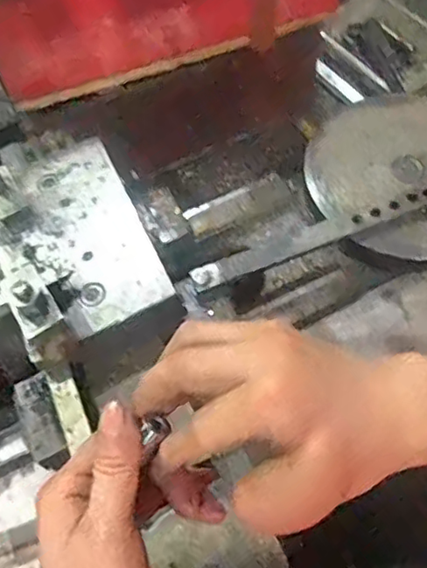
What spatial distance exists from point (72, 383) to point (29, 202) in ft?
0.514

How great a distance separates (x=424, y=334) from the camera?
0.593 metres

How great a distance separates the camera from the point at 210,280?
499 mm

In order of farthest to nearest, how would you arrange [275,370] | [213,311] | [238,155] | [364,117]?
[238,155] > [364,117] > [213,311] > [275,370]

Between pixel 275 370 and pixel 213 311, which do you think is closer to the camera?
pixel 275 370

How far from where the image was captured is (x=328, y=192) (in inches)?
21.21

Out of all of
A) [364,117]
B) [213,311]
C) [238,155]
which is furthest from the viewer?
[238,155]

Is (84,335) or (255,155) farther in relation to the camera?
(255,155)

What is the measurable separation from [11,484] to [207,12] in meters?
0.477

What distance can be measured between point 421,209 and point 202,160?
0.305 meters

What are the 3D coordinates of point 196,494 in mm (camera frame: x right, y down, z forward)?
(-8, 104, 311)

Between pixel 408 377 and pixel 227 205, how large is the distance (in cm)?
32.1

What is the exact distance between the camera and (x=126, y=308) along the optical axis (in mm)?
448

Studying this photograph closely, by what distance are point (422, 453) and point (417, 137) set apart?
0.383m

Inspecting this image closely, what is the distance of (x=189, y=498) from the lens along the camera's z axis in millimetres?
309

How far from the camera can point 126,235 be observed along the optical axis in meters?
0.475

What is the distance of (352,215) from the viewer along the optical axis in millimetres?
517

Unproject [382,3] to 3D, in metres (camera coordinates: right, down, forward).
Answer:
(0.238, -0.393, 0.793)

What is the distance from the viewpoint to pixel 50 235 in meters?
0.484

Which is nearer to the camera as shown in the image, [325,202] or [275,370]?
[275,370]

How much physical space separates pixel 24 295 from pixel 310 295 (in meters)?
0.241

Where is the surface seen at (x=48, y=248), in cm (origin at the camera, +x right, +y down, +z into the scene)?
(-13.1, -2.9, 47.9)

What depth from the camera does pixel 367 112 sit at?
578mm
